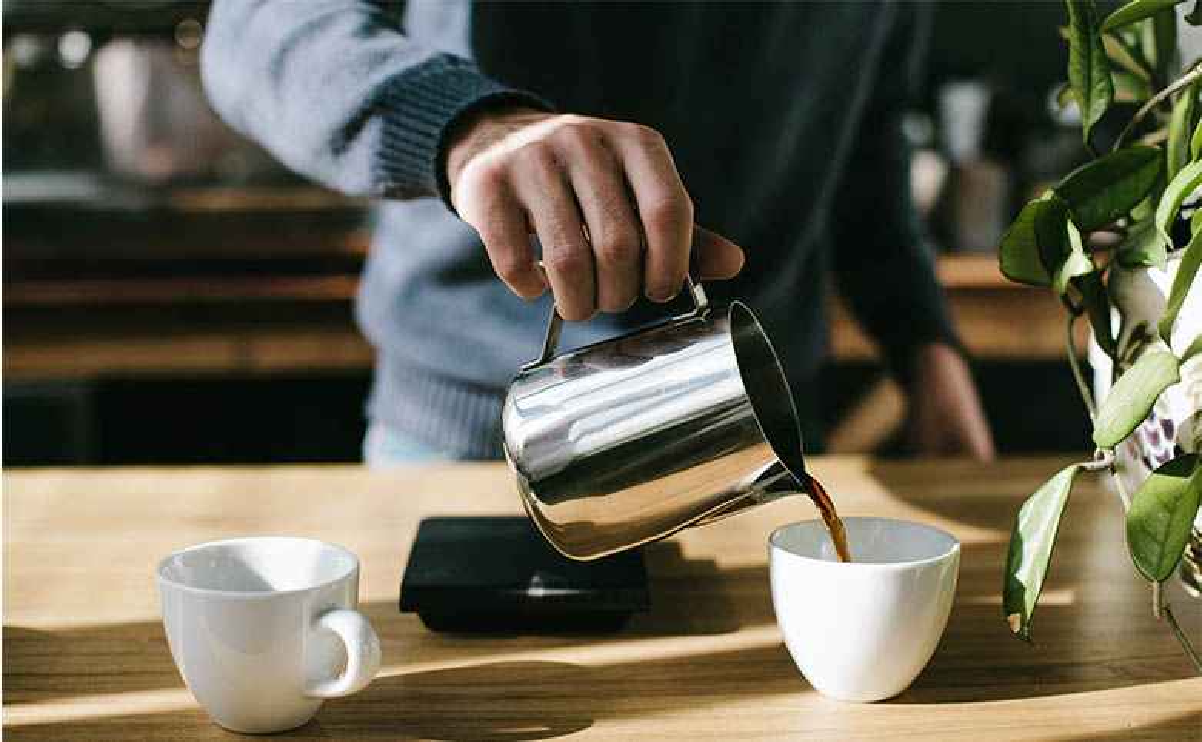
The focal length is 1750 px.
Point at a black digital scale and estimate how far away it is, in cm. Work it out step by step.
Location: (514, 579)
Edge pixels: (407, 567), (650, 598)
Apparent span = √((650 − 407)² + (598 − 567)²) = 245 px
Physical span ≈ 11.2 cm
Distance = focal length × physical span / apparent span = 1750 × 11.2 / 245 = 80.0 cm
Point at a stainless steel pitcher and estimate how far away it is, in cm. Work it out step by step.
Location: (653, 431)
Edge pixels: (511, 468), (788, 391)
Apparent span = √((788 − 511)² + (468 − 391)²) = 288 px
Physical span ≈ 12.1 cm
Distance = focal length × physical span / apparent span = 1750 × 12.1 / 288 = 73.5 cm
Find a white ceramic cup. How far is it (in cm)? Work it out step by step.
Location: (267, 628)
Edge pixels: (159, 591), (379, 667)
Apparent span = √((379 − 159)² + (667 − 591)²) = 233 px
Physical span ≈ 9.2 cm
Distance = focal length × physical span / apparent span = 1750 × 9.2 / 233 = 69.1 cm
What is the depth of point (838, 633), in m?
0.721
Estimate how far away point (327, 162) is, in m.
0.953
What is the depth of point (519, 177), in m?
0.739
